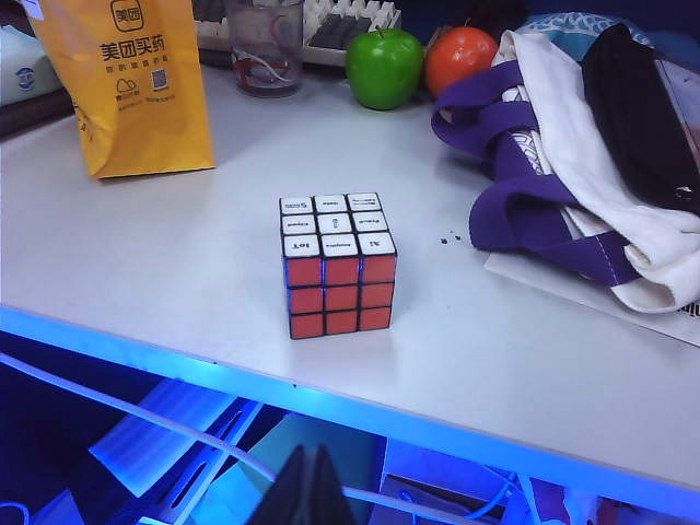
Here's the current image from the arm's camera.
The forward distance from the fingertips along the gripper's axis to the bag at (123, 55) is 0.290 metres.
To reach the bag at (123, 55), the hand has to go left.
